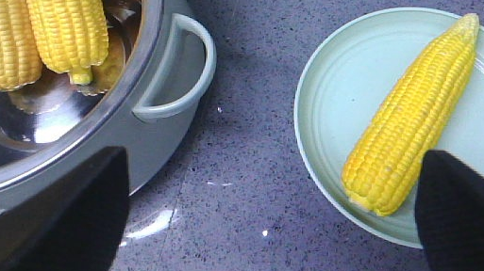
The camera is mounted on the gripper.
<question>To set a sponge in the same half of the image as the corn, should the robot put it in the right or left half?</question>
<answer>right</answer>
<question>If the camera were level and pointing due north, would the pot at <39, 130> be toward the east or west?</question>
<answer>west</answer>
